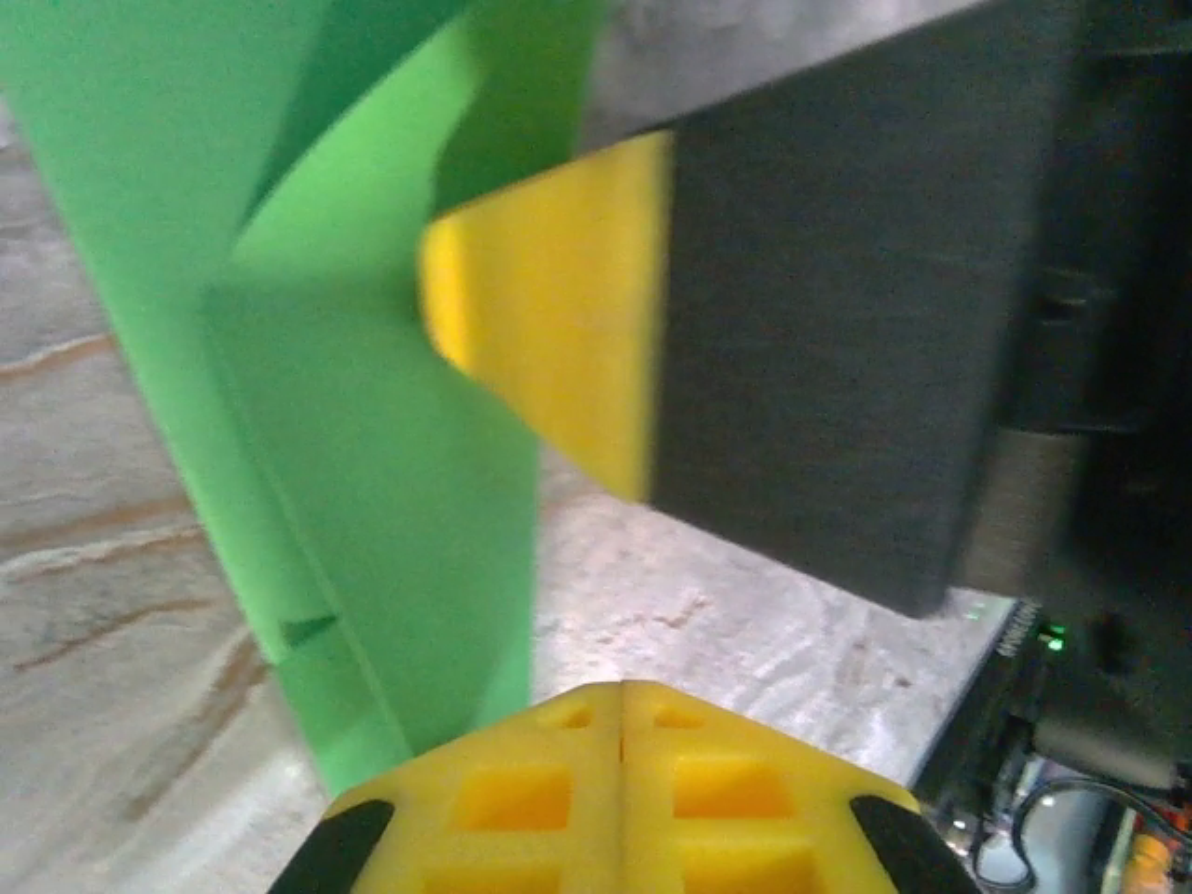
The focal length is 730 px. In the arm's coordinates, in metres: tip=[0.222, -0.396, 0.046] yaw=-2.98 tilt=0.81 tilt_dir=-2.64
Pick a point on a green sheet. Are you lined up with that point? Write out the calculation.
Green sheet: at (362, 485)
Where the gripper would land if lowered straight down: (482, 647)
Offset right in the image ~ -0.018 m
Offset up in the image ~ 0.030 m
Image right, in the arm's axes = (cos(yaw), sin(yaw)) = (cos(-2.98), sin(-2.98)) = (-0.987, -0.161)
Image up, in the arm's axes = (-sin(yaw), cos(yaw)) = (0.161, -0.987)
Move = offset right * image right + offset up * image up = -0.018 * (-0.987, -0.161) + 0.030 * (0.161, -0.987) = (0.023, -0.027) m
Target = tip + move = (0.222, -0.396) + (0.023, -0.027) = (0.245, -0.423) m
Length of the move = sqrt(0.023**2 + (-0.027)**2) = 0.035 m
Lined up (within 0.02 m)? 0.035 >= 0.02, so no
